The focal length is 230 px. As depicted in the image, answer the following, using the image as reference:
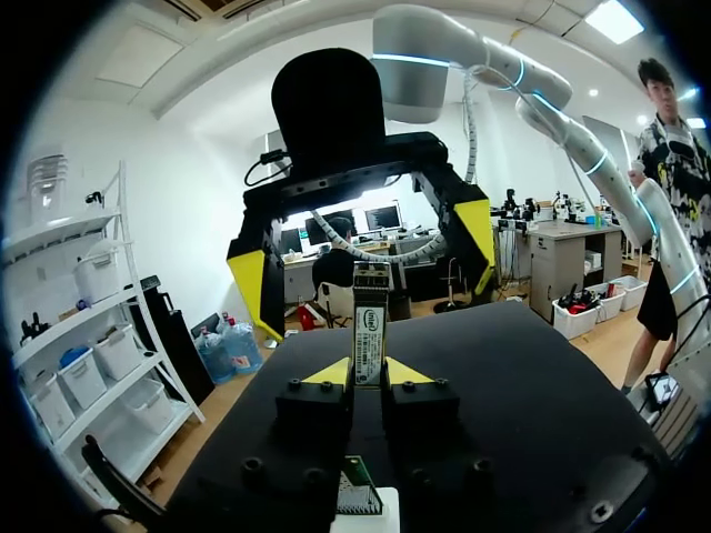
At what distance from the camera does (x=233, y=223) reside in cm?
254.0

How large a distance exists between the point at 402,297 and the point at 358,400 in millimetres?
1880

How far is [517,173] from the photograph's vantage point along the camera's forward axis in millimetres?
2420

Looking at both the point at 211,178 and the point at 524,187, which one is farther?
the point at 524,187

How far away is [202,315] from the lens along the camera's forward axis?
1876mm

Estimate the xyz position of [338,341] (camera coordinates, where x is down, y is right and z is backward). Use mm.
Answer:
(178, -72, -574)

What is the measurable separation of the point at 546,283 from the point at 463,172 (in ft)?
5.864

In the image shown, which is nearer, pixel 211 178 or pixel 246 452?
pixel 246 452

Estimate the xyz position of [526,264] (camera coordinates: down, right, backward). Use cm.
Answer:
(-7.1, 172.5, -210.4)

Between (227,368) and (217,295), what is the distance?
2.857 feet

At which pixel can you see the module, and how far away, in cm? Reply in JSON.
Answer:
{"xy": [369, 322], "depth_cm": 10.0}

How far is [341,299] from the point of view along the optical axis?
1.676 meters

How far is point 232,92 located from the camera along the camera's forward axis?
5.349 feet

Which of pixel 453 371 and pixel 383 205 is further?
pixel 383 205

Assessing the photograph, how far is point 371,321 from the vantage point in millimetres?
100

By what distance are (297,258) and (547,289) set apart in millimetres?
2591

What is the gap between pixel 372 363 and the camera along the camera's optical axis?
0.338ft

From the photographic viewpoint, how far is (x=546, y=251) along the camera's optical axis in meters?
1.454
